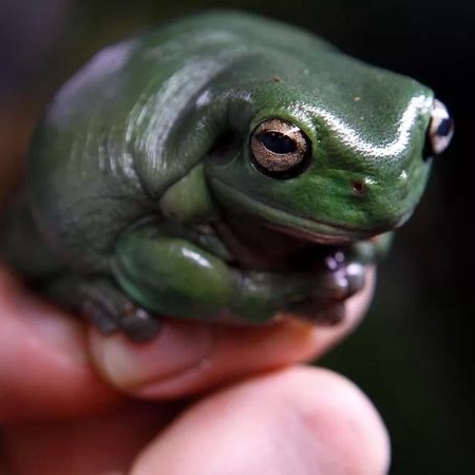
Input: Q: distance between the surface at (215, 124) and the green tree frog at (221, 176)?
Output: approx. 5 millimetres
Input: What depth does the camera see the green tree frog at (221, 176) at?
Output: approx. 123 millimetres
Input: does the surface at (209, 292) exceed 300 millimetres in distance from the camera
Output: no
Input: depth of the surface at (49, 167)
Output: approx. 134 millimetres
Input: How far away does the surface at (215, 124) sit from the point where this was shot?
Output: approx. 123 millimetres
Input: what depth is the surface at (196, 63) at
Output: approx. 131 millimetres
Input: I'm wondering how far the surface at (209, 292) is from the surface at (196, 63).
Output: approx. 22 millimetres
